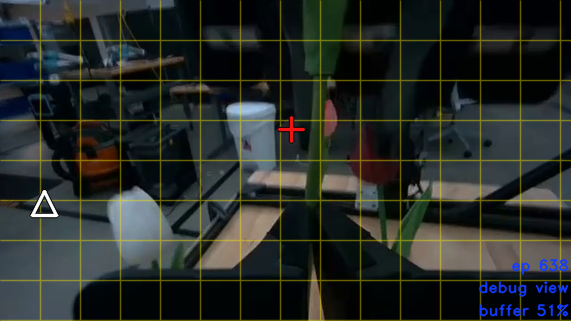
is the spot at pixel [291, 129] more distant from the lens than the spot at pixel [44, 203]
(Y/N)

Y

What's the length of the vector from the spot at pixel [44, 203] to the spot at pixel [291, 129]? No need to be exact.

Estimated: 9 ft.

